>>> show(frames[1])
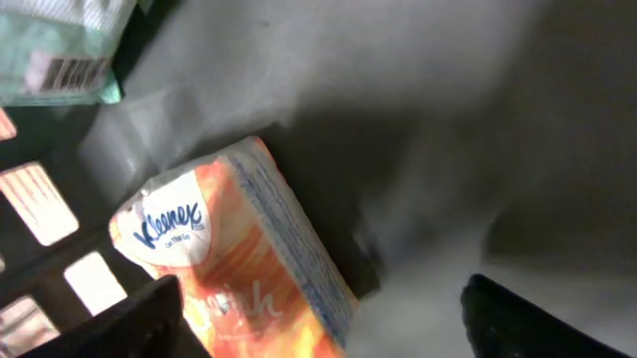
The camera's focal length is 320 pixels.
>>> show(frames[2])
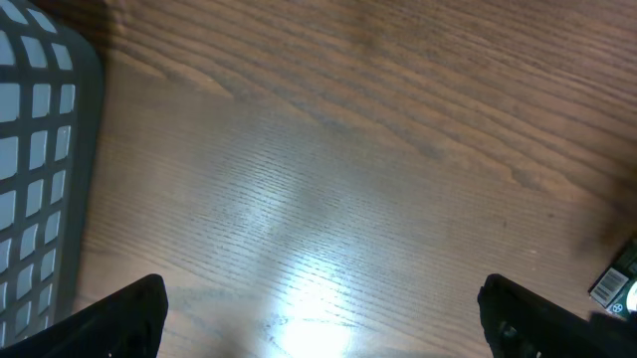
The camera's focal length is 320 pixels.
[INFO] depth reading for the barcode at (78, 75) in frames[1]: 8.7 cm
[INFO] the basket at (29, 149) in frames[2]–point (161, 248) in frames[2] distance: 14.4 cm
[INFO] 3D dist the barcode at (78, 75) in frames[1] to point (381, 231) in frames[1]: 10.2 cm
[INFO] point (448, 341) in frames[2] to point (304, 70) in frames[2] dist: 29.4 cm
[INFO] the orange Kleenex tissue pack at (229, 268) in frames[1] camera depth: 9.3 cm
